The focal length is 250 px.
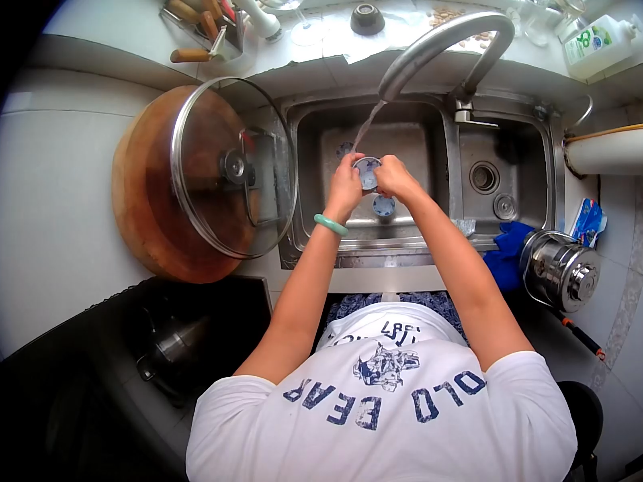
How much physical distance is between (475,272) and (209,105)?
54.7 centimetres

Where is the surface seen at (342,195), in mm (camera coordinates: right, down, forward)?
(35, -77, 410)

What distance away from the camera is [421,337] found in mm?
339

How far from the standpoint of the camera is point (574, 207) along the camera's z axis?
1.359 ft

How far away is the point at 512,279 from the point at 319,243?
534mm

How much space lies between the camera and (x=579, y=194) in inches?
15.82

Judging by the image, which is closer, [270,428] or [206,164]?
[270,428]

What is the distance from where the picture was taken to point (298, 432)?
173 millimetres

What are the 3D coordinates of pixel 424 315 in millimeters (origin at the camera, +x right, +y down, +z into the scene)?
(185, 137, 407)

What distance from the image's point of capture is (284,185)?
59.8 cm

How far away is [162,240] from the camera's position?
312 mm

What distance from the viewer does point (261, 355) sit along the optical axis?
31.9cm

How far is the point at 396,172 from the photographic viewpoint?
394mm

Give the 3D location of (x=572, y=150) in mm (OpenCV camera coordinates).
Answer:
(672, -258, 368)

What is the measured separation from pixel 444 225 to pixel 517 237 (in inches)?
13.27

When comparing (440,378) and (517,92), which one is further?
(517,92)

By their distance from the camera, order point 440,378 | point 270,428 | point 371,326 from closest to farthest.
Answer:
point 270,428 → point 440,378 → point 371,326

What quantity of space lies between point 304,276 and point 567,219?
719 mm

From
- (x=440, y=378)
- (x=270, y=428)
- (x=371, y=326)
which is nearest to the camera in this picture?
(x=270, y=428)

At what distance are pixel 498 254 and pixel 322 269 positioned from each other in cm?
43.7

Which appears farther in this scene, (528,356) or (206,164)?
(206,164)

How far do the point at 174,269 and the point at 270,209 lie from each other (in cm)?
29.8

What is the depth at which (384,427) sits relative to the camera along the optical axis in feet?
0.563
